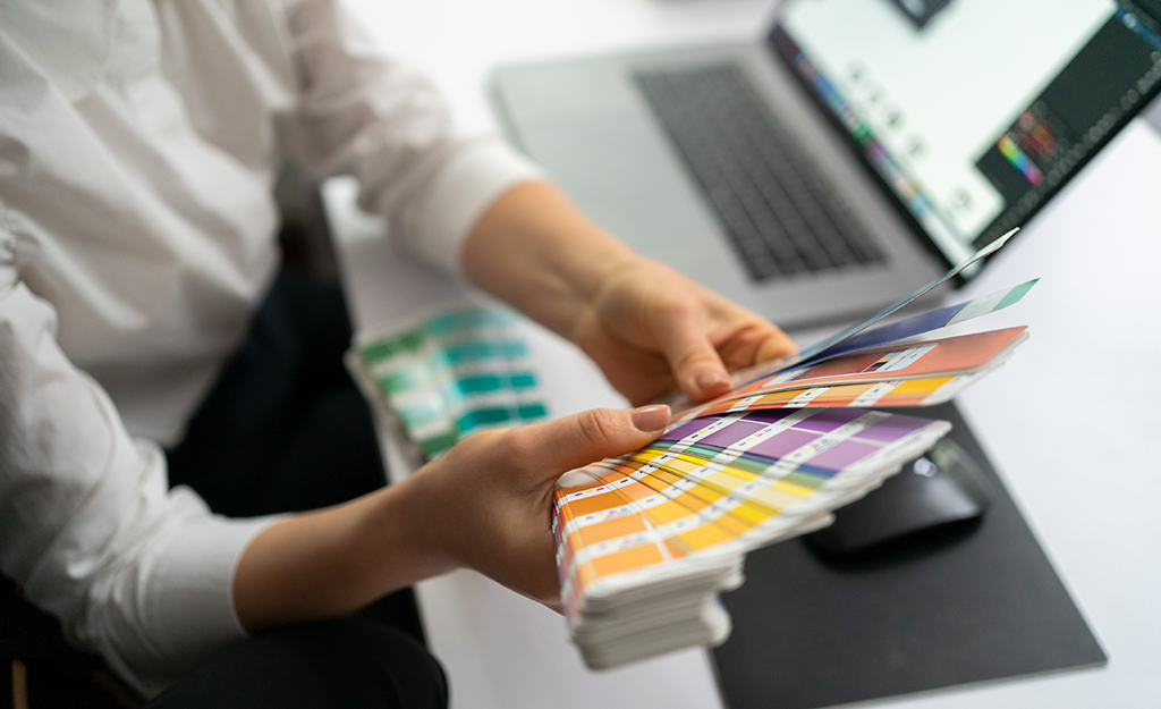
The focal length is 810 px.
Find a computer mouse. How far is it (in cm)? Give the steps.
Position in the image: (910, 504)
Endpoints: (811, 546), (980, 471)
Apparent span = sqrt((980 - 811)**2 + (546 - 471)**2) = 185 px
Physical span ~ 10.9 cm
Depth = focal length * physical span / apparent span = 810 * 10.9 / 185 = 47.7 cm
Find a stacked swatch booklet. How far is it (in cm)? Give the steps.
Position in the image: (755, 473)
Endpoints: (567, 609), (1033, 281)
Apparent span = sqrt((1033 - 567)**2 + (609 - 281)**2) = 570 px
Physical span ~ 20.5 cm
Depth = focal length * physical span / apparent span = 810 * 20.5 / 570 = 29.1 cm
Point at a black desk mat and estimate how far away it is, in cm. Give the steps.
Position in the image: (901, 613)
Endpoints: (713, 655), (1058, 581)
Apparent span = sqrt((1058 - 713)**2 + (655 - 581)**2) = 353 px
Physical span ~ 19.8 cm
Depth = focal length * physical span / apparent span = 810 * 19.8 / 353 = 45.4 cm
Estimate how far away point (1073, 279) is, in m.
0.612
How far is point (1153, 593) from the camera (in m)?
0.471
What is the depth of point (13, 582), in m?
0.436
